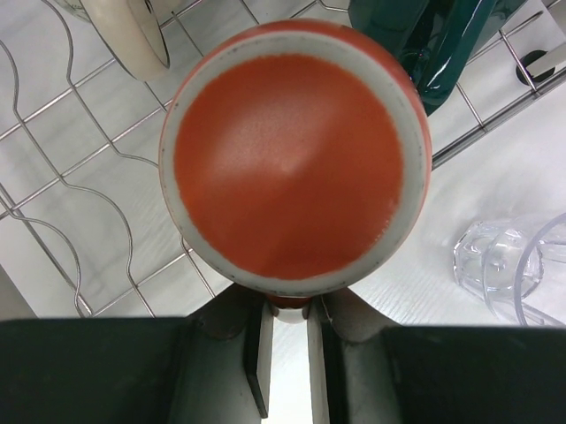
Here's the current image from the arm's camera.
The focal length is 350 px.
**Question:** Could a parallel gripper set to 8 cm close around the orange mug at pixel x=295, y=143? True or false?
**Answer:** true

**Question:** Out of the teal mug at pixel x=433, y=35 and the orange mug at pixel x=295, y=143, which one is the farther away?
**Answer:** the teal mug

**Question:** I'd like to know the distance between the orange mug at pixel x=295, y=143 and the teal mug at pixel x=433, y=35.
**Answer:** approximately 0.12 m

